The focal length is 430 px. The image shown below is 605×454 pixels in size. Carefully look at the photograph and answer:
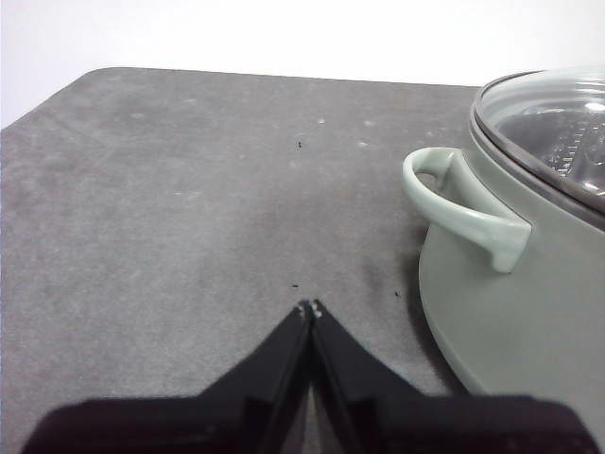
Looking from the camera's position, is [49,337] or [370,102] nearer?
[49,337]

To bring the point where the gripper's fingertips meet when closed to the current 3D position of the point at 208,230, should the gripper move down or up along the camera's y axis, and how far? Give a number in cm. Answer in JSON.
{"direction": "up", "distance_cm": 2.5}

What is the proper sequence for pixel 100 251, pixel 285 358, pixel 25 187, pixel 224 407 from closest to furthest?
pixel 224 407 < pixel 285 358 < pixel 100 251 < pixel 25 187

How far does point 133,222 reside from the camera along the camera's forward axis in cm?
36.0

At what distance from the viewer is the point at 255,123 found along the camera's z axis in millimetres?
552

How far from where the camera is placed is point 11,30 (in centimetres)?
67.7

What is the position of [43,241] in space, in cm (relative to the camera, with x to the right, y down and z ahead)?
(-20.5, 1.1, 33.3)

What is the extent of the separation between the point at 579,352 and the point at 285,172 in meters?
0.332

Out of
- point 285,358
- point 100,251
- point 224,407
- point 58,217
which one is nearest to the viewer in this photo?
point 224,407

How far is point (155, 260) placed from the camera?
12.69 inches

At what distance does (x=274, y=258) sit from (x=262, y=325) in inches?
2.67

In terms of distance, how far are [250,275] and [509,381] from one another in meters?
0.184

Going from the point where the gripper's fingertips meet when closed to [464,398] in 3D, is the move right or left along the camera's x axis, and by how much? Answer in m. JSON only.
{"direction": "right", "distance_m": 0.021}

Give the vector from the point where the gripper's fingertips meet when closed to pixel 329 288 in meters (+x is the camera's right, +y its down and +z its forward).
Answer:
(0.014, 0.017, 0.175)

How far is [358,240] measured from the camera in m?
0.357

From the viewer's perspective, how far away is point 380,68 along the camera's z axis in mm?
739

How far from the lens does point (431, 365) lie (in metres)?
0.258

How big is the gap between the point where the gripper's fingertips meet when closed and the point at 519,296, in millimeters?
99

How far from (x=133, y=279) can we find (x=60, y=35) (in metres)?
0.582

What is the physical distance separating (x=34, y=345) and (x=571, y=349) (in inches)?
10.90

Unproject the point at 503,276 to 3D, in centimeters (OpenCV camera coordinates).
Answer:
(8.3, 2.1, 18.5)

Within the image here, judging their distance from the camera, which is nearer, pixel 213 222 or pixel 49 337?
pixel 49 337

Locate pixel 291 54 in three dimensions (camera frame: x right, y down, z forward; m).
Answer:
(-0.030, -0.289, 0.718)

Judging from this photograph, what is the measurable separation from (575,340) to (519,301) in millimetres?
25

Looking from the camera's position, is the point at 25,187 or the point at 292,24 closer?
the point at 25,187

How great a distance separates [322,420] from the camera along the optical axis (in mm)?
103

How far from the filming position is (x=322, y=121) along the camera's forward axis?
0.571m
